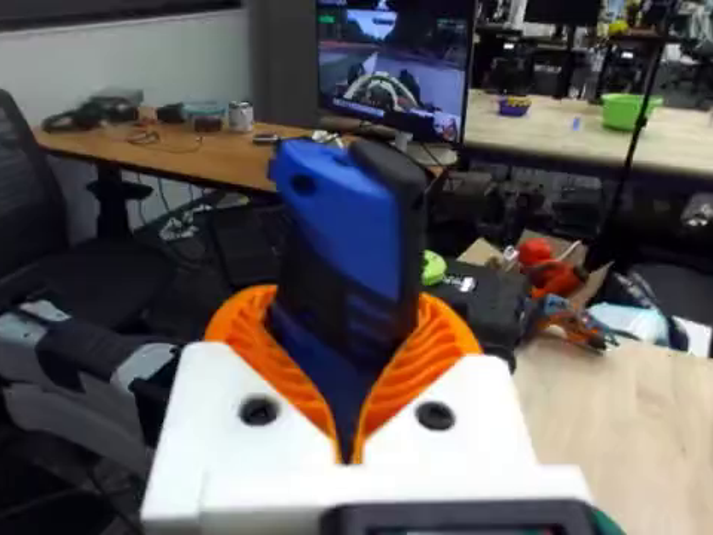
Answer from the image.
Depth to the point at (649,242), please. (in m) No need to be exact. Maybe 2.25 meters.
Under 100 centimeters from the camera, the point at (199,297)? no
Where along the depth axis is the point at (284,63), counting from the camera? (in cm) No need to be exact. About 329 centimeters from the camera.
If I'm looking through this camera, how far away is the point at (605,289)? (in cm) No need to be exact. Close to 113 centimeters.
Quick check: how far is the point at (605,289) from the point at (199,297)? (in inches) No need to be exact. It comes to 71 inches.
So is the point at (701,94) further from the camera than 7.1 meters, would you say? no
